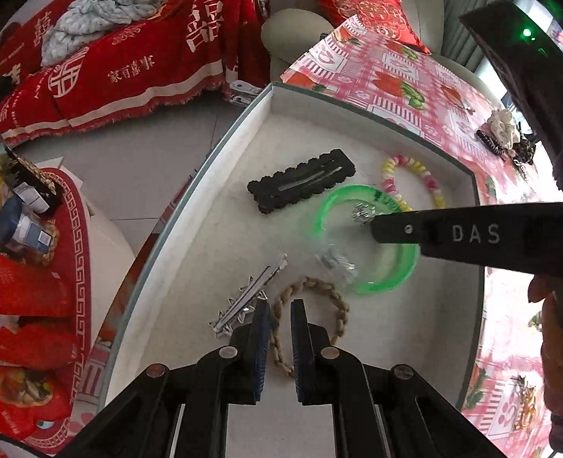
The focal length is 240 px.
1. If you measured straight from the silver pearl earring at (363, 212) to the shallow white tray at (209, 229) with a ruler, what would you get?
About 10.8 centimeters.
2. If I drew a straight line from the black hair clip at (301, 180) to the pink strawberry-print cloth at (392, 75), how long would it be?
About 29.9 centimeters.
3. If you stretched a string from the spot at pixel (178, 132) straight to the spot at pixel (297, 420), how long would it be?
About 103.3 centimeters.
